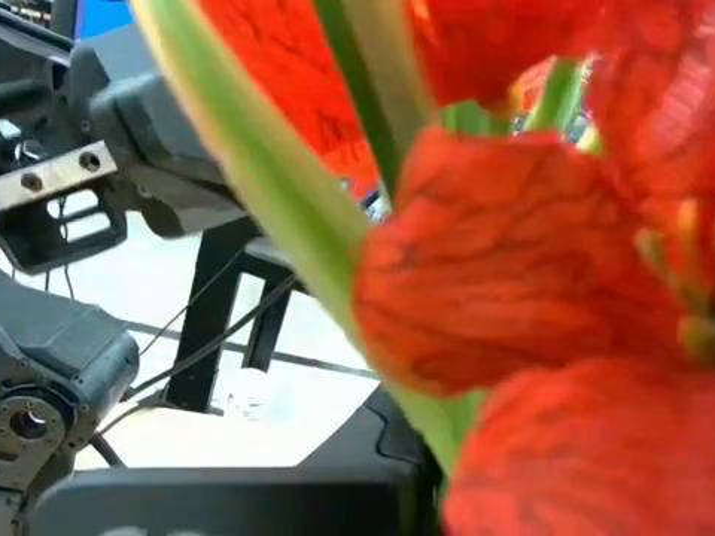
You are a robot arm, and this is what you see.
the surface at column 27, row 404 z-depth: 28.1 centimetres.
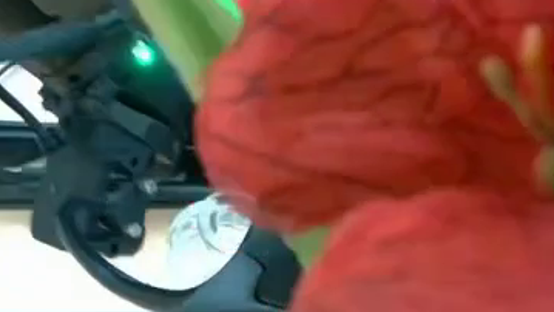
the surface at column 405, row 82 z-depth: 6.1 centimetres.
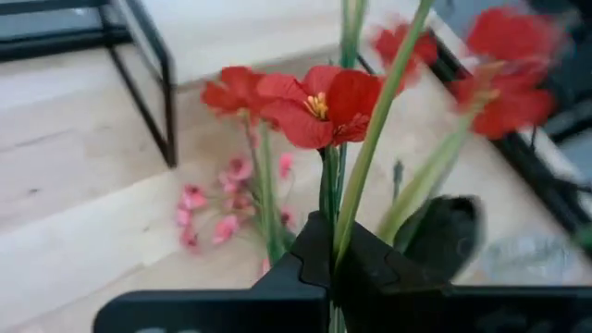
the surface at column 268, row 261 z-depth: 35.5 centimetres.
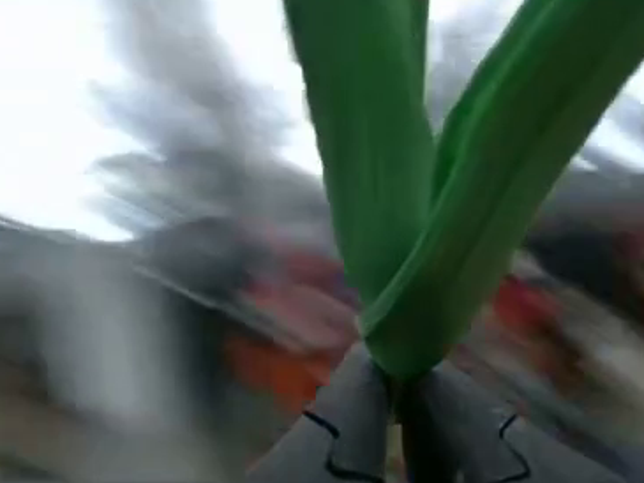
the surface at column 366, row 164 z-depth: 8.9 centimetres.
